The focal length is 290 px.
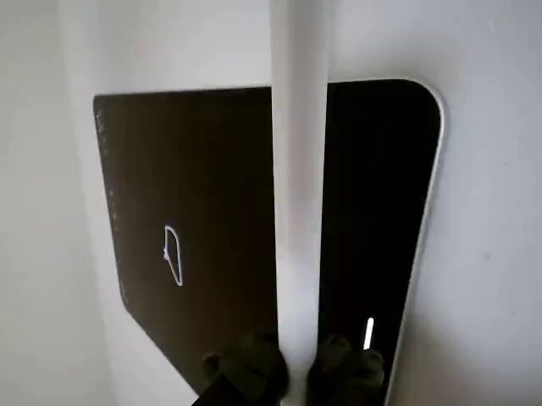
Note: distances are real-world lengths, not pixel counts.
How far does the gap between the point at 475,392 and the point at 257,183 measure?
99 mm

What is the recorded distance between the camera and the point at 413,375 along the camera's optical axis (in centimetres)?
9.7

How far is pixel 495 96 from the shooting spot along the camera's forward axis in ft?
0.220

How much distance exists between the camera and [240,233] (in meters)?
0.141

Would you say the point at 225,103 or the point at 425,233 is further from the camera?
the point at 225,103

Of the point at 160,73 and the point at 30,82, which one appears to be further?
the point at 30,82

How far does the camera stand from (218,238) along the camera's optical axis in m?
0.157

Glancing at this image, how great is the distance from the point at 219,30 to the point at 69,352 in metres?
0.469

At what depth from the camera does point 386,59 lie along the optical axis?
0.083m

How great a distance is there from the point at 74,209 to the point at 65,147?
3.04 inches

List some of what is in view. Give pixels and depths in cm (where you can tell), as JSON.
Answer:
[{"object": "ipad", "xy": [203, 151], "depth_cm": 15.0}, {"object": "pencil", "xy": [299, 195]}]

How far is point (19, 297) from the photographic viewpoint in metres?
0.367

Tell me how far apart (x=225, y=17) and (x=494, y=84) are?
11.2 cm

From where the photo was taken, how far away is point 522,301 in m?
0.071

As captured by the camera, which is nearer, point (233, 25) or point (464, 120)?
point (464, 120)

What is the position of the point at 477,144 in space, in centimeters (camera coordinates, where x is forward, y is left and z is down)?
(7.2, -5.6, -1.9)

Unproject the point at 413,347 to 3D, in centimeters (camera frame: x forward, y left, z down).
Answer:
(9.5, -5.4, 4.0)

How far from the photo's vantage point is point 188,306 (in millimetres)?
205
